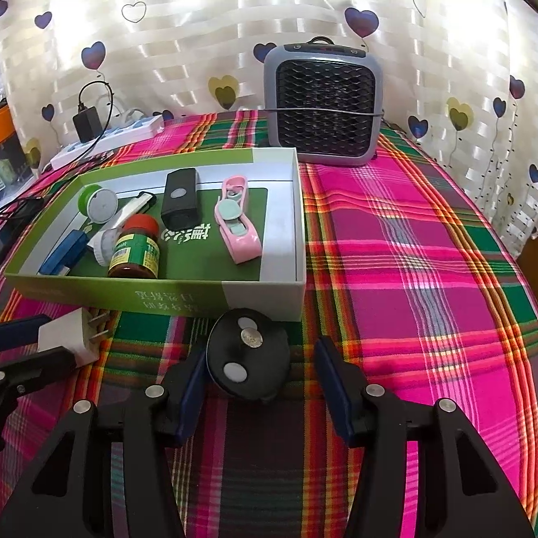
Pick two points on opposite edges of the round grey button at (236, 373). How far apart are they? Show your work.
Physical size ≈ 1.1 cm
Opposite edges: (226, 363), (244, 381)
Size in pixels = sqrt((244 - 226)^2 + (381 - 363)^2) = 25 px
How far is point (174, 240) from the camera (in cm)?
18.3
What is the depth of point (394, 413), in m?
0.06
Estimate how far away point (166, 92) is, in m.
0.38
